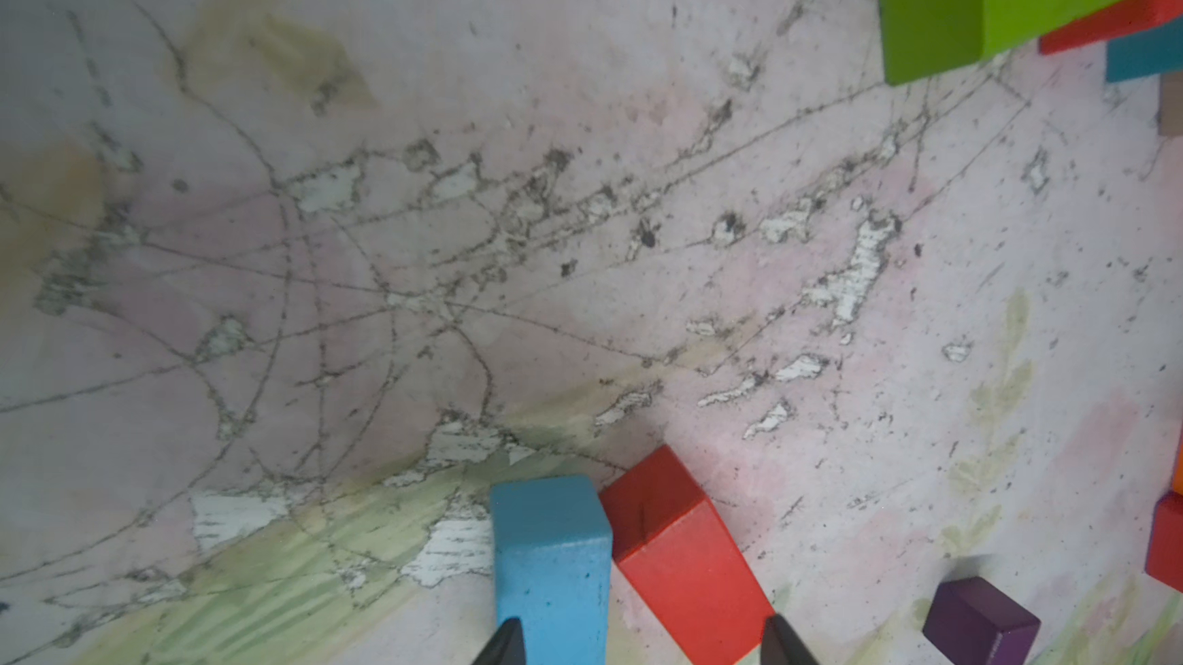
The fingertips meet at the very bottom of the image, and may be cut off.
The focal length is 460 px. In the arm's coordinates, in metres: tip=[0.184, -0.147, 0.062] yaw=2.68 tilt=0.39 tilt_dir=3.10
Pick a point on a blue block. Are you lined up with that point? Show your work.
Blue block: pixel (551, 521)
Spot straight below the gripper: (612, 570)
Error right in the picture: about -0.013 m
Error up in the picture: about 0.011 m
Picture right, in the arm's axes = (cos(yaw), sin(yaw)) = (cos(2.68), sin(2.68)) = (-0.895, 0.445)
Picture up, in the arm's axes = (-sin(yaw), cos(yaw)) = (-0.445, -0.895)
Move = error right * picture right + error up * picture up = -0.013 * (-0.895, 0.445) + 0.011 * (-0.445, -0.895) = (0.007, -0.016) m
New position = tip + move = (0.184, -0.147) + (0.007, -0.016) = (0.191, -0.163) m
Length of the move = sqrt(0.007^2 + (-0.016)^2) = 0.017 m
Lined up (within 0.02 m)? 0.017 < 0.02, so yes
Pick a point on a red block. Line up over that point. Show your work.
Red block: pixel (677, 555)
Spot straight below the gripper: (612, 570)
Error right in the picture: about 0.018 m
Error up in the picture: about 0.000 m
Picture right, in the arm's axes = (cos(yaw), sin(yaw)) = (cos(2.68), sin(2.68)) = (-0.895, 0.445)
Picture up, in the arm's axes = (-sin(yaw), cos(yaw)) = (-0.445, -0.895)
Move = error right * picture right + error up * picture up = 0.018 * (-0.895, 0.445) + 0.000 * (-0.445, -0.895) = (-0.016, 0.008) m
New position = tip + move = (0.184, -0.147) + (-0.016, 0.008) = (0.168, -0.139) m
Length of the move = sqrt((-0.016)^2 + 0.008^2) = 0.018 m
Lined up already (within 0.02 m)? 0.018 < 0.02, so yes
